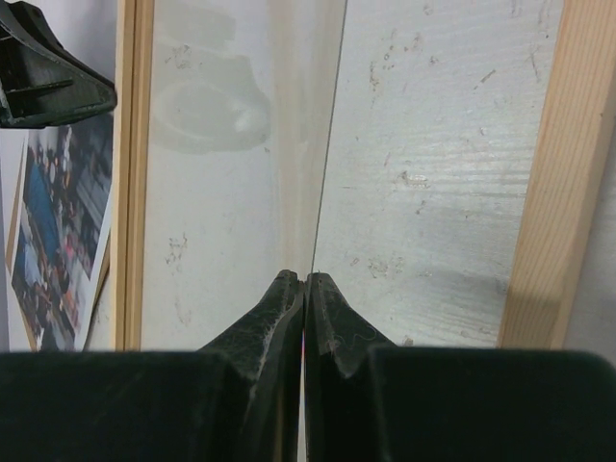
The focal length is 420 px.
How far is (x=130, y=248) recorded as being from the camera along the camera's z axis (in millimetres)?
353

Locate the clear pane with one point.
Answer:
(225, 115)

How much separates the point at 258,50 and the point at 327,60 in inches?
2.19

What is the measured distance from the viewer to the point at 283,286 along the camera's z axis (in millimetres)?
127

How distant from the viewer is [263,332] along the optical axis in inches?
3.56

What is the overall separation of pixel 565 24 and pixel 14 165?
2.401 ft

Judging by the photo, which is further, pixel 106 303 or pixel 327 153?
pixel 106 303

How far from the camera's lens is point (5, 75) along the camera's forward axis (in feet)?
1.052

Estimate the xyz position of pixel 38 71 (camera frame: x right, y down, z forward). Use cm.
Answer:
(-21.3, -12.6, 32.7)

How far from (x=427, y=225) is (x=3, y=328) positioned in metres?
0.882

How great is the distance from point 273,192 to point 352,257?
6.6 cm

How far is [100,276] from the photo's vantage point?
416 mm

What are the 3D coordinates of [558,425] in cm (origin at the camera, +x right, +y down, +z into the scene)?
(1.8, 1.4, 3.0)

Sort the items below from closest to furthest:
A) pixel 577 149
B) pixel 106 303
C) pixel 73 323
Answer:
pixel 577 149
pixel 106 303
pixel 73 323

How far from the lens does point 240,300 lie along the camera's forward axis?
271 mm

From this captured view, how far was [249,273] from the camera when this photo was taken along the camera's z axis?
26.2cm

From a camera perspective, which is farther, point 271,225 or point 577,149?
point 271,225

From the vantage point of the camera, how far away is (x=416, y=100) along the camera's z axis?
178 mm
